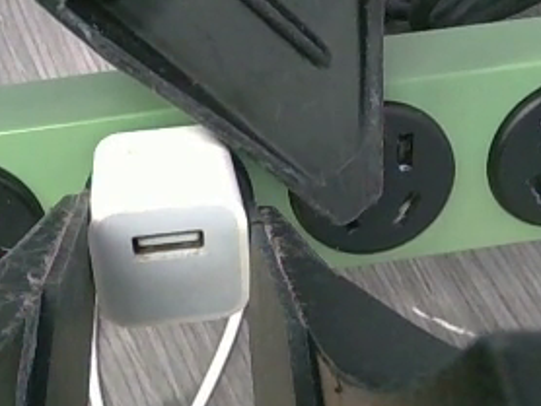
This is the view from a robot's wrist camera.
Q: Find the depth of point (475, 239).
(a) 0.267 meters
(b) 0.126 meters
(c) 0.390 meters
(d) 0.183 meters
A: d
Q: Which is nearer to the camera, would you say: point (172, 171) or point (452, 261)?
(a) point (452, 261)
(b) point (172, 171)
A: b
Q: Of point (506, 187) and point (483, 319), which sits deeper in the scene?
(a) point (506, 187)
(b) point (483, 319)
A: b
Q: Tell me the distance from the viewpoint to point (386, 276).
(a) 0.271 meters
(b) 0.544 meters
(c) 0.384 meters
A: a
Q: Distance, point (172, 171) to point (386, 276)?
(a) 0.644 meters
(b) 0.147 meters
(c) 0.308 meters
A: b
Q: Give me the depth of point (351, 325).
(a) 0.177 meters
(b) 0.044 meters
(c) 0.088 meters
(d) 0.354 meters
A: c
